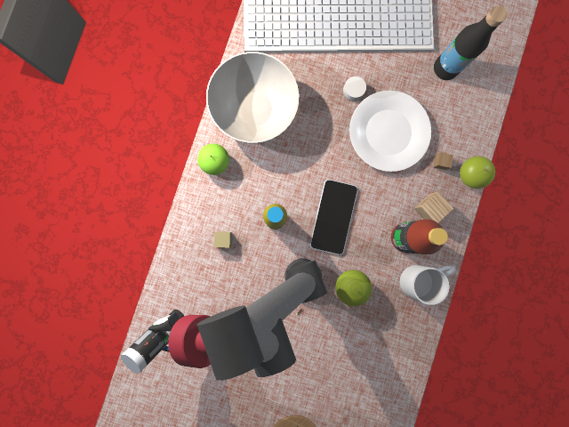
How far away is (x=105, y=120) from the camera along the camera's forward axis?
5.936 feet

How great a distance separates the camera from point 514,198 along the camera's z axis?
1.817 metres

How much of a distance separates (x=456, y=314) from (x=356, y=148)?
3.827 ft

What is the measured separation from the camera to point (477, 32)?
0.791 m

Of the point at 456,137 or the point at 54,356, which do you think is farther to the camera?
the point at 54,356

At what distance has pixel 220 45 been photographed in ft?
6.036

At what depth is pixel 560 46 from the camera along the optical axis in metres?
1.866

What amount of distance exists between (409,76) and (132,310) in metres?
1.415

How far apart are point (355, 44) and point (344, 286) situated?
541 mm

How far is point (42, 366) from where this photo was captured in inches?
68.38

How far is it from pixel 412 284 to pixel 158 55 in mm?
1518

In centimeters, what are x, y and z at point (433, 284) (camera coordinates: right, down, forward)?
(32.9, 15.6, 92.7)

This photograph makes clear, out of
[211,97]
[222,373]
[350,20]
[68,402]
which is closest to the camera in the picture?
[222,373]

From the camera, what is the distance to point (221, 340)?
18.40 inches

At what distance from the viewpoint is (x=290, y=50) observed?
0.956 meters

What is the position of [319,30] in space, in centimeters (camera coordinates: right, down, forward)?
(8.0, -41.5, 95.5)
